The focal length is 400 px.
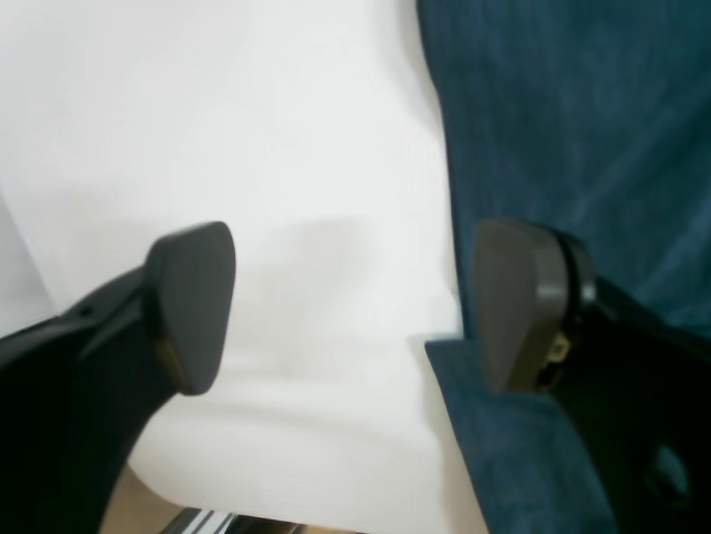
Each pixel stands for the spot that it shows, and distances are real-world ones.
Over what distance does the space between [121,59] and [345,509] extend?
288 millimetres

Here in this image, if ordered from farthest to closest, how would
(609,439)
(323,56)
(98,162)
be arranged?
(98,162) → (323,56) → (609,439)

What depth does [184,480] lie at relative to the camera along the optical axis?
1.015 feet

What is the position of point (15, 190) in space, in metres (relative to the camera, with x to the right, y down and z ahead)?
(-0.239, -0.054, 0.286)

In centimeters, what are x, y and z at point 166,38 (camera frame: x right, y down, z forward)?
(-9.2, -11.2, 19.9)

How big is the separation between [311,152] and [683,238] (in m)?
0.149

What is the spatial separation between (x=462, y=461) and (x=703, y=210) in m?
0.154

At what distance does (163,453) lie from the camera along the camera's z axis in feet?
1.013

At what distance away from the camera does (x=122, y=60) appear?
0.700 feet

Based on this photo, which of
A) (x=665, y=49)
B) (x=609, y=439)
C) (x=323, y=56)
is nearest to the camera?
(x=609, y=439)

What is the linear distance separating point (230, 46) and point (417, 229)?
0.120 metres

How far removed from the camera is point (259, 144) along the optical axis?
7.70 inches

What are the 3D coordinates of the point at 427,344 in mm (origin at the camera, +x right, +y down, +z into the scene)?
(34, 37, 190)

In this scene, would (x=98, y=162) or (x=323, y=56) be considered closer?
(x=323, y=56)

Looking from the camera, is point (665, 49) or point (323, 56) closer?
point (665, 49)

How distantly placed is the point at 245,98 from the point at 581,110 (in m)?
0.143

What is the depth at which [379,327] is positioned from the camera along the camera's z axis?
0.201 m

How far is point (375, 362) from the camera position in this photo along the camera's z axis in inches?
8.19

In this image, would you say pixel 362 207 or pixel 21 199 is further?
pixel 21 199

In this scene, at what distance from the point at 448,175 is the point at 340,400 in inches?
5.32

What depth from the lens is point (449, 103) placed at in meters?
0.157

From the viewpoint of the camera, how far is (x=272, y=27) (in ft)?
0.575

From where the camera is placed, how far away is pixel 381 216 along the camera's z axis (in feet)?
0.599
